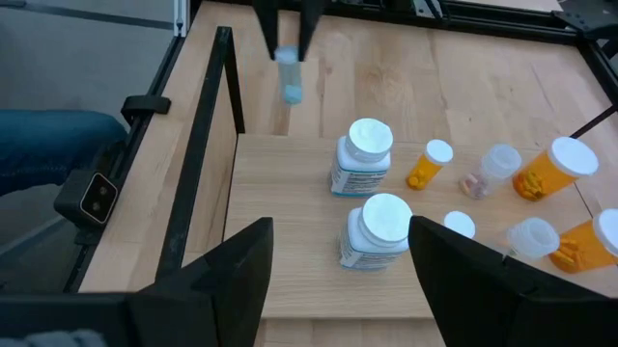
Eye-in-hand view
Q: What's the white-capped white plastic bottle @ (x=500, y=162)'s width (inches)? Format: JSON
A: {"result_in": 1.2}
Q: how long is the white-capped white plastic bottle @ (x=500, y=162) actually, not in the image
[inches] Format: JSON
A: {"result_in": 2.7}
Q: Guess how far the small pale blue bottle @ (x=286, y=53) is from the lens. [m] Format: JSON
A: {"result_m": 0.312}
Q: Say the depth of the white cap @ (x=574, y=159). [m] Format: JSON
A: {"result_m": 0.302}
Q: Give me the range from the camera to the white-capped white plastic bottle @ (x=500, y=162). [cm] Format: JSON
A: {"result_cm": 29.9}
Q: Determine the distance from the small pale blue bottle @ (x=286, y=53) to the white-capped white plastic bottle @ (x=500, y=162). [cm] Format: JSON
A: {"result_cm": 23.5}
